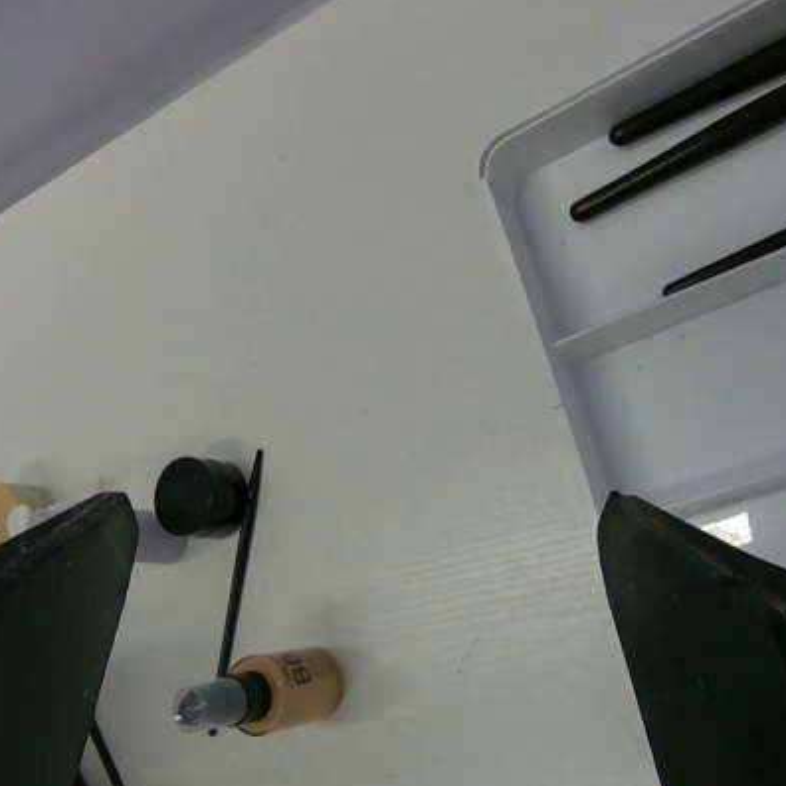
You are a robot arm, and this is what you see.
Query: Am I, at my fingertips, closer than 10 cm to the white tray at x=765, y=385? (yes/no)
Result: No
